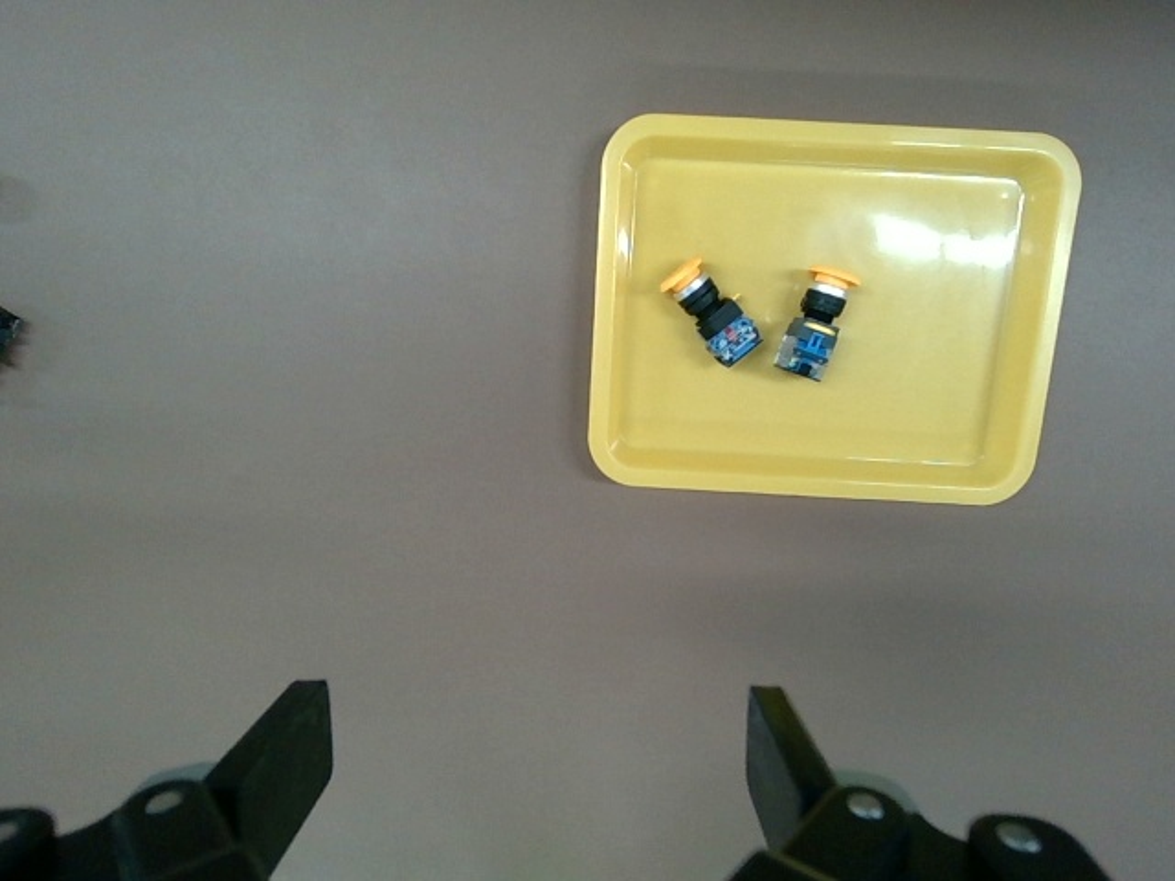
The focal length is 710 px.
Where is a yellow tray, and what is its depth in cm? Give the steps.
Position in the image: (951, 221)
Endpoints: (597, 297), (1055, 321)
Size in pixels = sqrt((1055 - 597)^2 + (321 - 297)^2) = 459 px
Physical size ≈ 32.8 cm
Depth = focal length * physical size / size in pixels = 710 * 32.8 / 459 = 50.7 cm
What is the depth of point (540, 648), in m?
0.589
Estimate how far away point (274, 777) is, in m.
0.123
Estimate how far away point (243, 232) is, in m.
0.537
